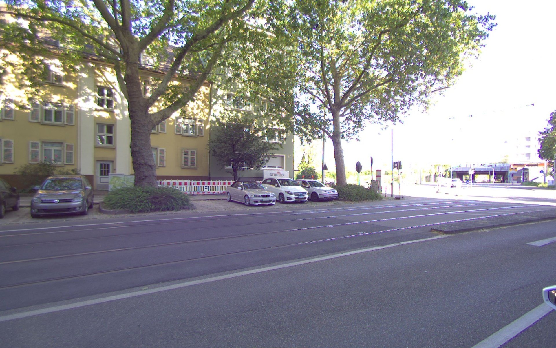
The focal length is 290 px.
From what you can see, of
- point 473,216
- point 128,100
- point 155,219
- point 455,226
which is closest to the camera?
point 455,226

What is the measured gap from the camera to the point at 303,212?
450 inches

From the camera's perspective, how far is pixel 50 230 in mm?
7440

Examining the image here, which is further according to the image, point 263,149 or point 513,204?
point 263,149

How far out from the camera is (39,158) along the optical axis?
2105cm

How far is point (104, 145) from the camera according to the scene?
23.2 m

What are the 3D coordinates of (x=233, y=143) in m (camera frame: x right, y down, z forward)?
(-4.10, -2.80, 25.23)

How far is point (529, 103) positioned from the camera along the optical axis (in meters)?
15.7

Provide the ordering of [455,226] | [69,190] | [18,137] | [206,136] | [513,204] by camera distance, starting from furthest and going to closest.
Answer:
[206,136]
[18,137]
[513,204]
[69,190]
[455,226]

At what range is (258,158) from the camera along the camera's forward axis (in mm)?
25756

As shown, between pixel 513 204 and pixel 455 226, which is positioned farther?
pixel 513 204

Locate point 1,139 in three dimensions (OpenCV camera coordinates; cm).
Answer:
(-1946, -242, 1989)

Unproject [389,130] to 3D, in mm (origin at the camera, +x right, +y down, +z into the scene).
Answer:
(9311, -3689, 24288)

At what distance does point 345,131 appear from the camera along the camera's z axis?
2635 centimetres

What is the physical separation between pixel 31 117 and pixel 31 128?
2.52ft

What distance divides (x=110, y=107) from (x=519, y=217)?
26.8 m

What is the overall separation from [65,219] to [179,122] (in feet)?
59.3

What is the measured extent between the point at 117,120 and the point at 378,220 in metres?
22.7

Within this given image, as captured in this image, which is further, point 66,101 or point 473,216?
point 66,101

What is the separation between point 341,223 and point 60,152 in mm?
23072

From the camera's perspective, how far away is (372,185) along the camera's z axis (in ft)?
71.4

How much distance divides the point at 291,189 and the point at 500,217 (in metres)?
10.4

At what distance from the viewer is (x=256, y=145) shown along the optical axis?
2739 cm
